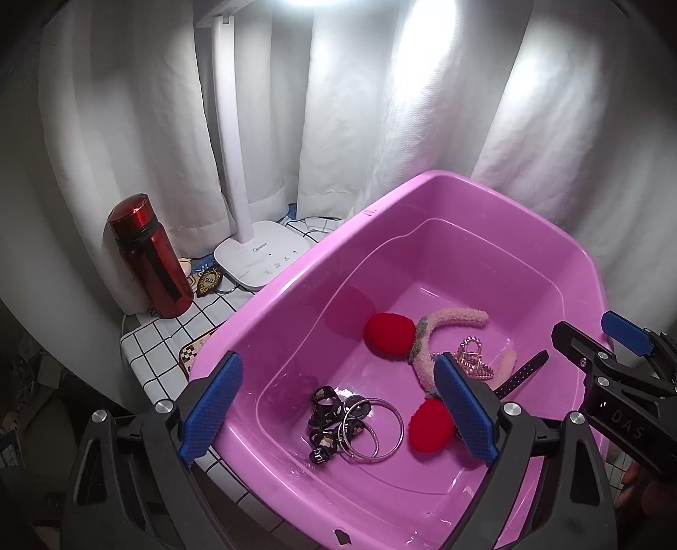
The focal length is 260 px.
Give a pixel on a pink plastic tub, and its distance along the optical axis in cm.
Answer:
[305,271], 15.9 cm

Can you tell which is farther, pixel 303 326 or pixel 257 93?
pixel 257 93

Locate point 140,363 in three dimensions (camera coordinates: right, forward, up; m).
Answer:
(-0.277, 0.270, -0.112)

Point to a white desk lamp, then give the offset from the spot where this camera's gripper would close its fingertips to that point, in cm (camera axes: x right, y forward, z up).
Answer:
(262, 254), offset (-12.6, 28.4, 8.2)

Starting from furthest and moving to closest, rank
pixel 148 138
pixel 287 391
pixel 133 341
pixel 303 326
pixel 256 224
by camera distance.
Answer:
pixel 256 224
pixel 133 341
pixel 148 138
pixel 287 391
pixel 303 326

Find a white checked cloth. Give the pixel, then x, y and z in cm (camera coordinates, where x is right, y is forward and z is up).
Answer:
[148, 351], at (-27.1, 28.7, -9.8)

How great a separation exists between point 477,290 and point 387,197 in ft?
0.710

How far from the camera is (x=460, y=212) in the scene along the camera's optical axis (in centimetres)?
30.2

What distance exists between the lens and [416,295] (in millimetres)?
385

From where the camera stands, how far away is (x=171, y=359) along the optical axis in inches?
11.43

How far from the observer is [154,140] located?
252 mm

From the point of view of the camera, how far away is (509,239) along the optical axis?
277mm

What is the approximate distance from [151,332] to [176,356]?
0.219 feet

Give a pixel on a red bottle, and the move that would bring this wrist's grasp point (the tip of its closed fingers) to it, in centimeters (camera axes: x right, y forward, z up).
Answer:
(148,258), offset (-23.7, 12.9, 6.5)

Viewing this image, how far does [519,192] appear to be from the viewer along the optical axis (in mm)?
255

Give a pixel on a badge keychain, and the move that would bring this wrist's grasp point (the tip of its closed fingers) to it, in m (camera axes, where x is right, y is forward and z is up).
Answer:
[210, 281], offset (-0.208, 0.252, 0.036)

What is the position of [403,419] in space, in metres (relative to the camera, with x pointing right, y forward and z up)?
(0.073, 0.263, -0.156)

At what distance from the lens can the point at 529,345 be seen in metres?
0.278

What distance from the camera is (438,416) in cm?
23.7

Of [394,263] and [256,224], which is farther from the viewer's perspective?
[256,224]

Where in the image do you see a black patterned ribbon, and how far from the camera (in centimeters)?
(324, 419), 24.3 centimeters

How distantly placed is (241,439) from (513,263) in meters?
0.348

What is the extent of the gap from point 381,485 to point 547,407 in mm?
186
